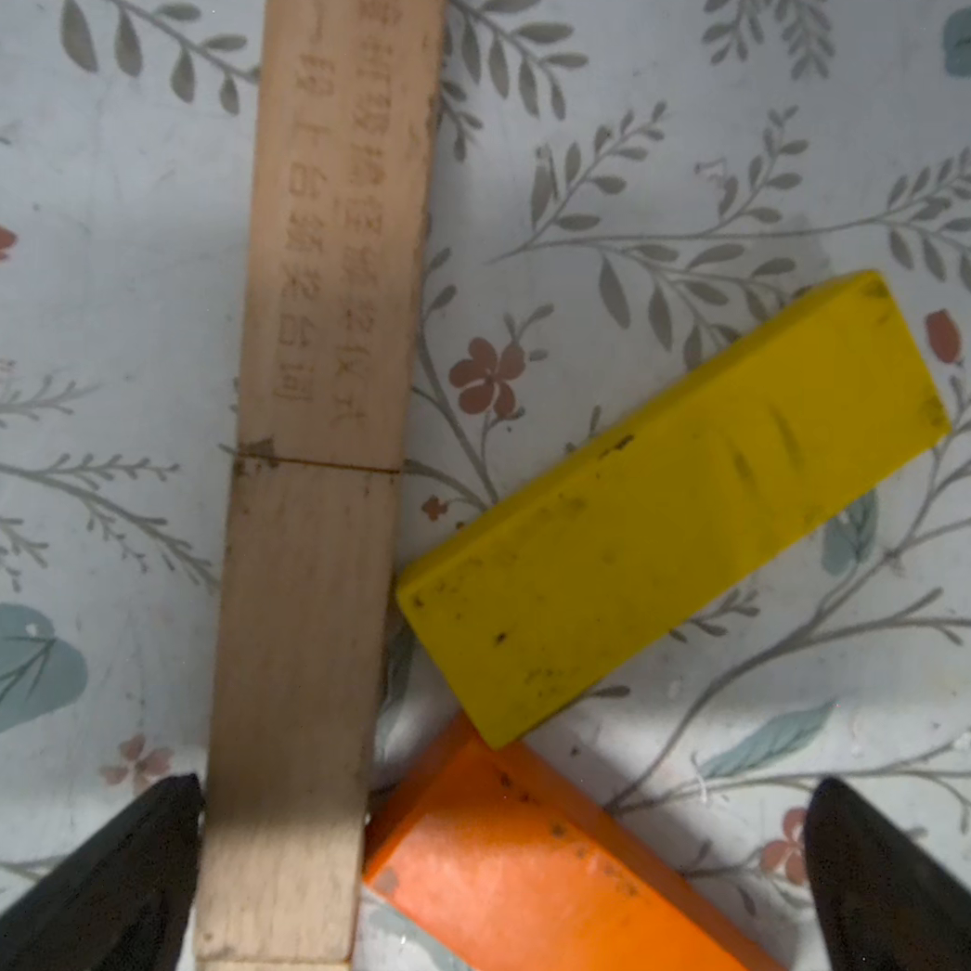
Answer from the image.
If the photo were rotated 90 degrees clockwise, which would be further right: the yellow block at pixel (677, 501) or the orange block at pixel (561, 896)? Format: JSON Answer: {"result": "the yellow block"}
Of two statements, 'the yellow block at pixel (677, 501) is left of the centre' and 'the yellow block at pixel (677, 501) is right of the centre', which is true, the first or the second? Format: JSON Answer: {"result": "the second"}
